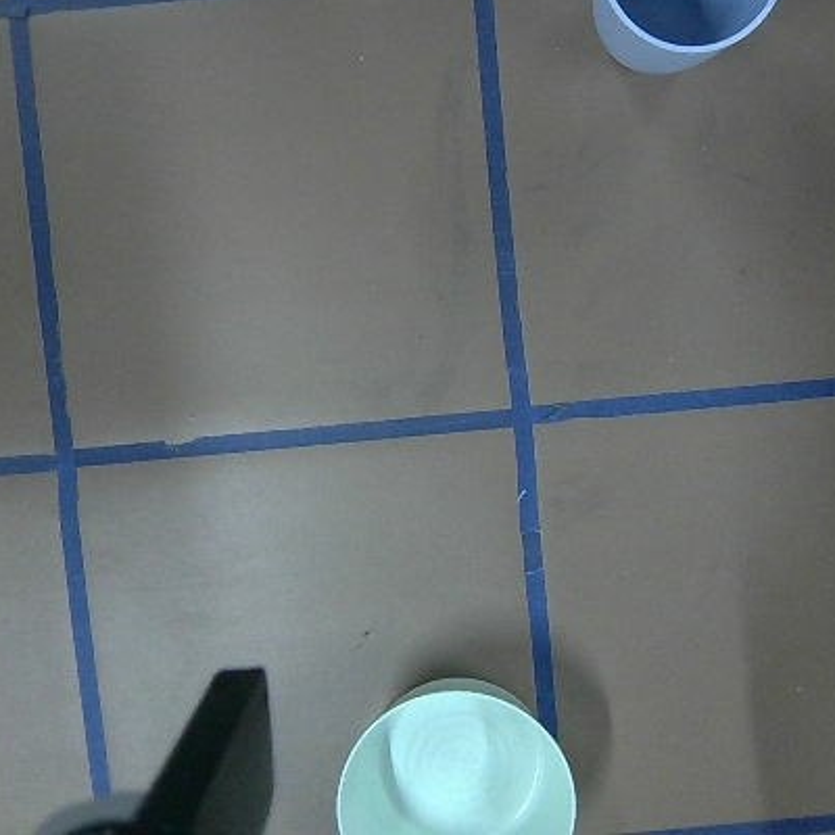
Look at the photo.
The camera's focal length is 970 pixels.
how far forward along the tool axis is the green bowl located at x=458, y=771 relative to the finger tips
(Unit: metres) 0.34 m.
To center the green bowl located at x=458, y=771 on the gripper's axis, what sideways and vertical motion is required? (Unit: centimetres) 3 cm left, 22 cm down.
